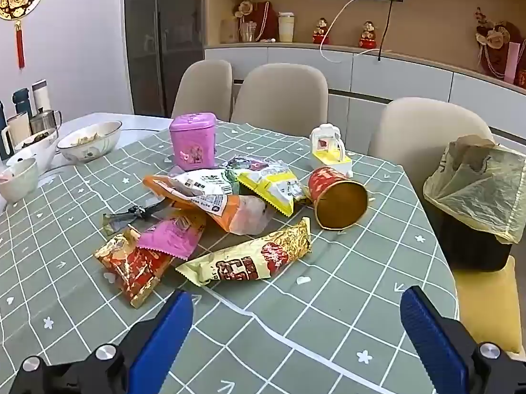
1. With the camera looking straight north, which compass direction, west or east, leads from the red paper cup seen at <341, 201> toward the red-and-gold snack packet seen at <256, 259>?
west
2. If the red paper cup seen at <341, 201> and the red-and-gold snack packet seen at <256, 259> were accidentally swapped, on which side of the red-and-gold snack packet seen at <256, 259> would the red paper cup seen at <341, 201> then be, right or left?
left
